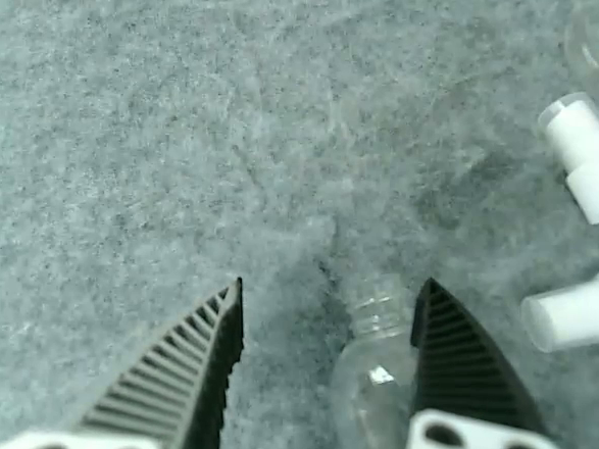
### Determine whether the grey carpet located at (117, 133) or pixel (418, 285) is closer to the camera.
Pixel (418, 285).

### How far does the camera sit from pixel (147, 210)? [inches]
6.3 inches.

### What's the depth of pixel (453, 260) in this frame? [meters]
0.146 meters.

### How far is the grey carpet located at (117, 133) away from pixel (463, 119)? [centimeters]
12.2 centimeters.

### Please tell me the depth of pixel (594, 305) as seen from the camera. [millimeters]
129 millimeters.

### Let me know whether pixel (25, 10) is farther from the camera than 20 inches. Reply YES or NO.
NO.

